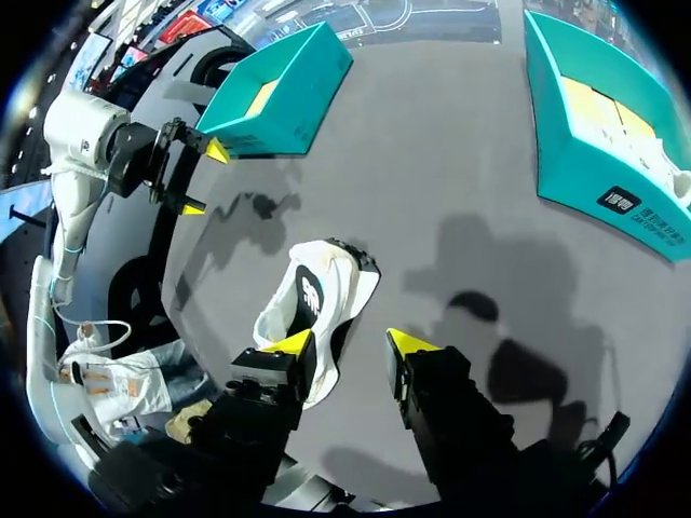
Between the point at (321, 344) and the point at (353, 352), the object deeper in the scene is the point at (353, 352).
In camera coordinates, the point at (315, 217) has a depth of 38.3 centimetres.
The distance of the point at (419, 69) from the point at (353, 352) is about 52.7 centimetres.
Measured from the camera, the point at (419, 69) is 33.9 centimetres away.
